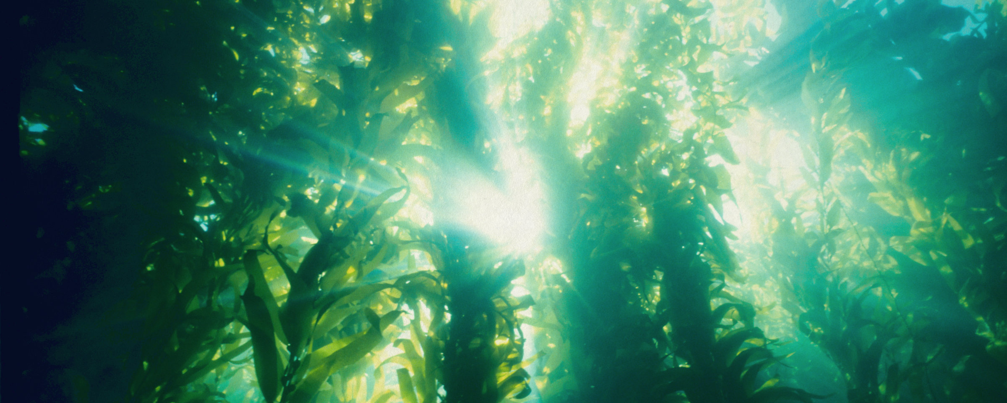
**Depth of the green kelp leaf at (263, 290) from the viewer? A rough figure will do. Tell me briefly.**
It's about 1137 millimeters away.

